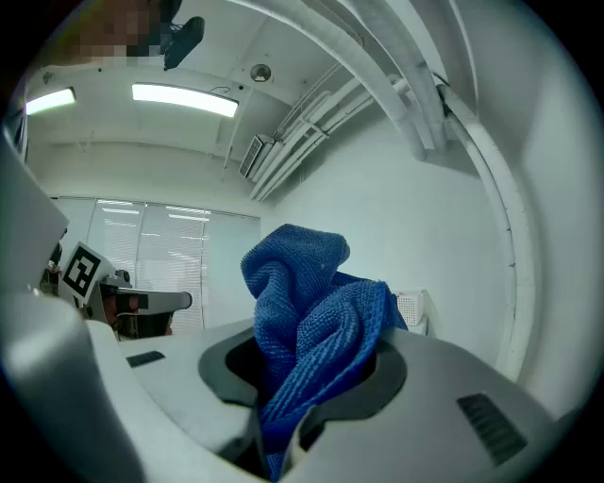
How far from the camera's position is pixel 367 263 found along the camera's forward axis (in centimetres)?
126.6

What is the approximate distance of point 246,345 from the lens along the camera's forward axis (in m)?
0.061

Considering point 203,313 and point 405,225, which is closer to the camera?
point 405,225

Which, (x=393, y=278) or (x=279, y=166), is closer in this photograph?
(x=393, y=278)

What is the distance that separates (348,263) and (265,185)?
2021 mm

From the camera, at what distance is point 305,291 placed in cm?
8.0

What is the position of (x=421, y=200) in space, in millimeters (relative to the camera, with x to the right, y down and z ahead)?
(928, -322, 916)

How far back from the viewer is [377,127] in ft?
3.983

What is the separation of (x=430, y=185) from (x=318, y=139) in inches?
53.63

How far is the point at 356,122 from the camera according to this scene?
4.697ft

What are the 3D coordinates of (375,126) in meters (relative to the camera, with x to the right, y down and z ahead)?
(0.792, -1.268, 1.231)

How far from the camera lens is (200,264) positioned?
207.0 cm

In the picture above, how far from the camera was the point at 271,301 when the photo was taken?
0.067 metres

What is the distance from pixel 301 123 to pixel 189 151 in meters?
2.420

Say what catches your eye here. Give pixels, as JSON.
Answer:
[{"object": "blue cloth", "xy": [310, 321]}]

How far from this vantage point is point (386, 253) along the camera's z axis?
3.714ft

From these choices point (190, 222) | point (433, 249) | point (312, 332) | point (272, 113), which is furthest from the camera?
point (190, 222)

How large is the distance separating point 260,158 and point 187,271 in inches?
84.68
